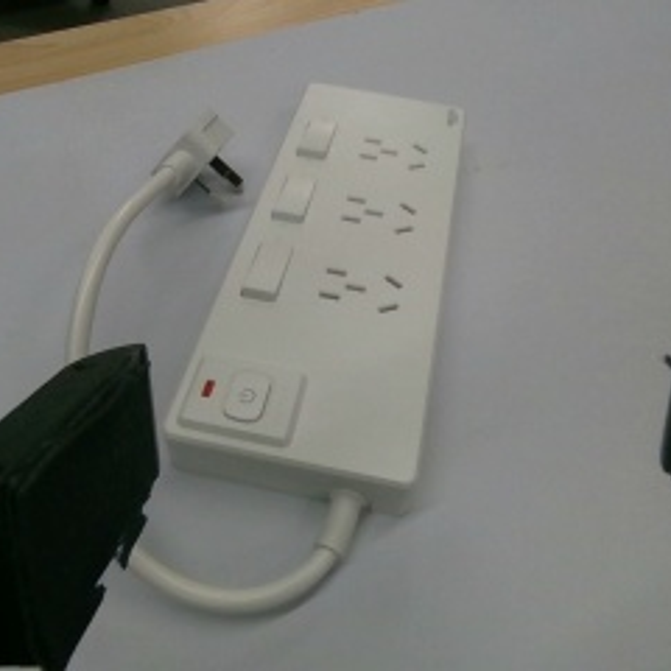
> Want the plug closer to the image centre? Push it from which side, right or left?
left
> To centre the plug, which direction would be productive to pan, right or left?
left
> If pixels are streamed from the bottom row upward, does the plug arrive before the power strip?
no
